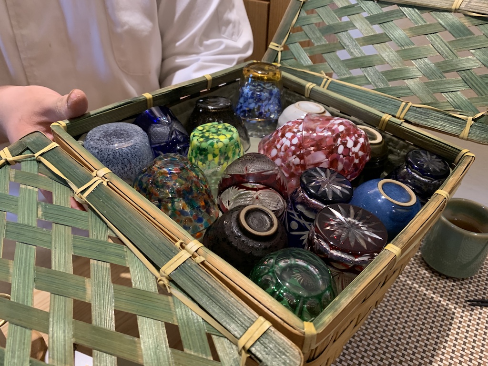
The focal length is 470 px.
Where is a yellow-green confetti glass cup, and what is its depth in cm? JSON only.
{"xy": [214, 150], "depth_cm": 43.2}
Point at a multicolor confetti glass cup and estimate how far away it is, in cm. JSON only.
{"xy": [178, 191], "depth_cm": 37.5}
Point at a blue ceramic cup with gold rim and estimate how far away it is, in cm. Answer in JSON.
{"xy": [388, 203], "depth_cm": 37.3}
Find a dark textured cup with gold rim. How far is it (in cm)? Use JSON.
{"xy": [245, 236], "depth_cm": 33.0}
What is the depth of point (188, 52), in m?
0.592
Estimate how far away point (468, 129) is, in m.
0.448
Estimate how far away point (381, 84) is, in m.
0.503
